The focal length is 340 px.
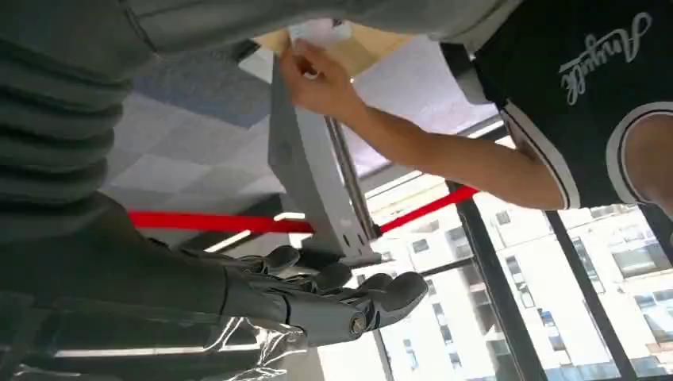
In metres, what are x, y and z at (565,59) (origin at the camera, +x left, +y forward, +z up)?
(-0.441, 0.656, 0.259)

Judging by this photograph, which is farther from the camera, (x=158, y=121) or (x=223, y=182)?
(x=223, y=182)

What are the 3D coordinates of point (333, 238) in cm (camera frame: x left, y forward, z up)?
(1.2, 122.9, -16.2)

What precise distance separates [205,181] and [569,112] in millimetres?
2586

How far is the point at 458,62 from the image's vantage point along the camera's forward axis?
33.74 inches

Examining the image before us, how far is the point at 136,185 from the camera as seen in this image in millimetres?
2505

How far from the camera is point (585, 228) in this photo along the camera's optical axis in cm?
284.7

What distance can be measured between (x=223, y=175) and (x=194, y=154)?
47.1 cm

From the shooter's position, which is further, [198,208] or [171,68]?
[198,208]

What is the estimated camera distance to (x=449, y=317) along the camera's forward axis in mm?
3389

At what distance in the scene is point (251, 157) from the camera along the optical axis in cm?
257.0

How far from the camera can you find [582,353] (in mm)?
2700

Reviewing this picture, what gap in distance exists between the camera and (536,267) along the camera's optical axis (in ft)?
9.734

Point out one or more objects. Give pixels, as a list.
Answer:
- pale card (316, 32)

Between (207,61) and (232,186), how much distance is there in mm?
1615

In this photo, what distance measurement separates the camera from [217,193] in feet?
10.093

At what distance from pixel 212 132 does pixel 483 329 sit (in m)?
2.933

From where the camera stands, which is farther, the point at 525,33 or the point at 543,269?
the point at 543,269
